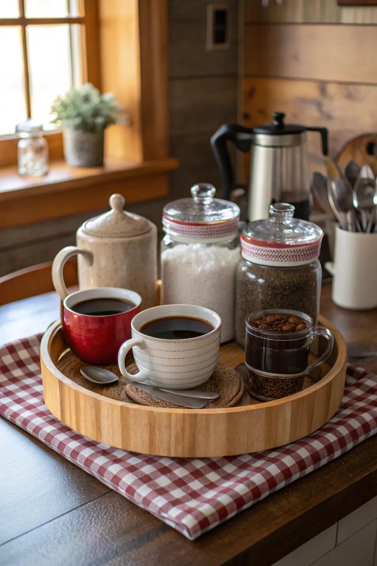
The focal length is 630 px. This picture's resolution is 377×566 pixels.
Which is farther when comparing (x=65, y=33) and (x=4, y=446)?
(x=65, y=33)

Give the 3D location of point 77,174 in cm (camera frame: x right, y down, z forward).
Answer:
(-33, -32, 189)

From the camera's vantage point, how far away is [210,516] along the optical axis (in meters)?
0.62

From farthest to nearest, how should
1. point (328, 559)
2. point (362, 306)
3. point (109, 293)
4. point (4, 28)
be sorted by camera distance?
1. point (4, 28)
2. point (362, 306)
3. point (109, 293)
4. point (328, 559)

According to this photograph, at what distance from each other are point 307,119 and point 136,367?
133cm

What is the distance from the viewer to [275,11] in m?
1.95

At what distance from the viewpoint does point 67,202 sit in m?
1.89

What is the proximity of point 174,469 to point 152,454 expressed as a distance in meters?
0.03

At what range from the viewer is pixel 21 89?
1.91m

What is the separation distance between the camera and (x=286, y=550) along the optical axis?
25.4 inches

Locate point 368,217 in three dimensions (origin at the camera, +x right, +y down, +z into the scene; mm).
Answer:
(339, -124, 1196)

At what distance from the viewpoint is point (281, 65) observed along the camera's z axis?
199 centimetres

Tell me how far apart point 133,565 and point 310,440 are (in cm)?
26

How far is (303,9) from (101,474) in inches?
63.2

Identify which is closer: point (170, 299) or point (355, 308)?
point (170, 299)

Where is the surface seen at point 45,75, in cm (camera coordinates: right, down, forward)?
(-44, -64, 196)

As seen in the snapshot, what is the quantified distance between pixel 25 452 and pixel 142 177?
55.4 inches

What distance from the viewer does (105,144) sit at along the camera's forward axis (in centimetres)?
212

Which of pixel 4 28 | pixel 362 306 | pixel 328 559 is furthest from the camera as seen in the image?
pixel 4 28

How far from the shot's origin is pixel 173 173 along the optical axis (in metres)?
2.14

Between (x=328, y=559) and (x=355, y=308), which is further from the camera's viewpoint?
(x=355, y=308)

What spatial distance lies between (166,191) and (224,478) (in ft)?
5.05

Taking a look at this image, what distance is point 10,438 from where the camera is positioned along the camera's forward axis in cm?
77
